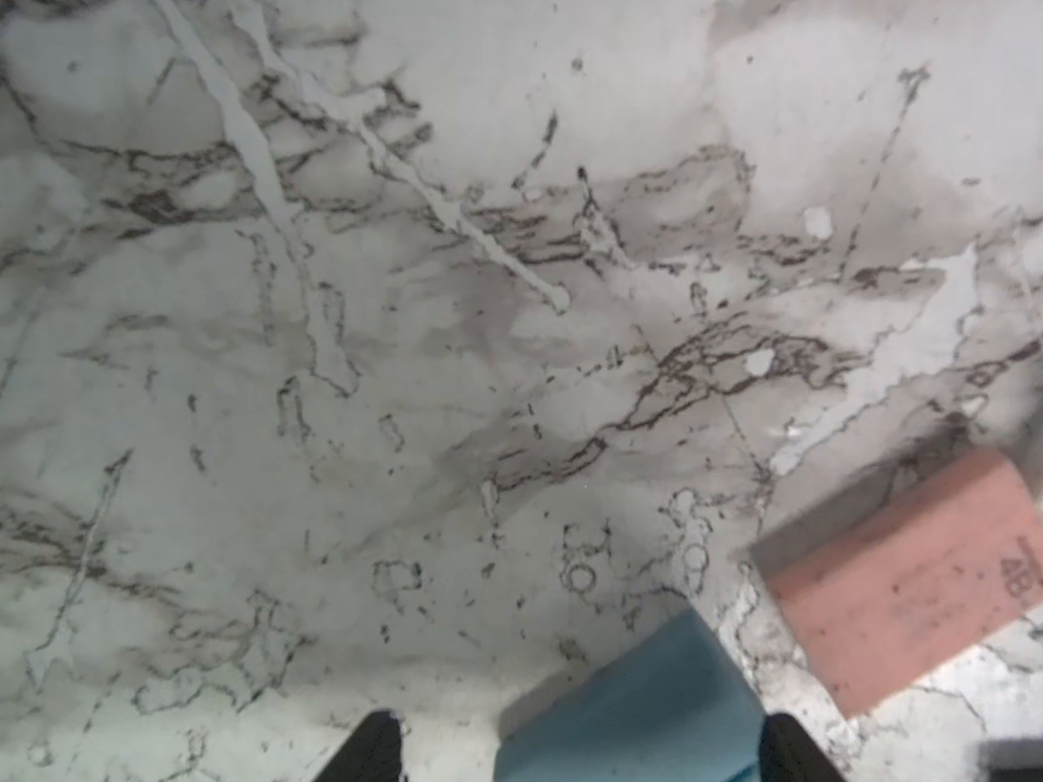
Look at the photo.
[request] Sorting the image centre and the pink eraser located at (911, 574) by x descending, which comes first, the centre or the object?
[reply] the object
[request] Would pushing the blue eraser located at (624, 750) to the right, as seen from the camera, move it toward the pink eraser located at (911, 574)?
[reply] yes
